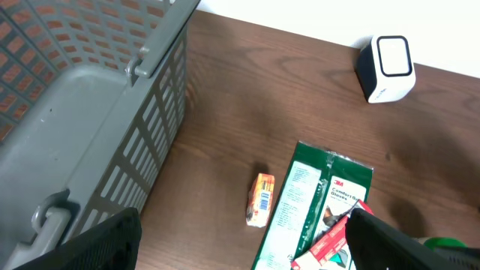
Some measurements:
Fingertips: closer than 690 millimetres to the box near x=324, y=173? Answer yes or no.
yes

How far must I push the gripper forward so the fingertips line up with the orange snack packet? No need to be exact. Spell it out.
two hundred seventeen millimetres

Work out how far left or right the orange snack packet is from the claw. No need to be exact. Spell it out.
right by twenty-nine millimetres

